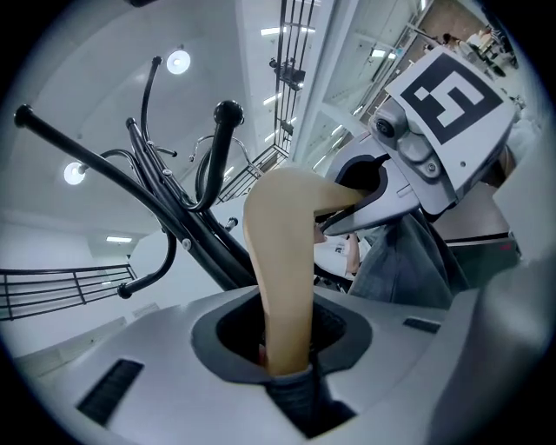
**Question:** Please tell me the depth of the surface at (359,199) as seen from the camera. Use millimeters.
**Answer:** around 126 millimeters

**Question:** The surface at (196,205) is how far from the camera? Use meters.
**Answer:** around 0.116 meters

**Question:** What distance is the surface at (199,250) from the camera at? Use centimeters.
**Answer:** around 11.8 centimeters

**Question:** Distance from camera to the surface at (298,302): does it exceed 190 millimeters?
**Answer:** no

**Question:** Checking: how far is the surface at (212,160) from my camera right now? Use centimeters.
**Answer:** around 9.0 centimeters

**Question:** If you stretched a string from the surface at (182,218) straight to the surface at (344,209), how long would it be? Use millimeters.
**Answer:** around 171 millimeters

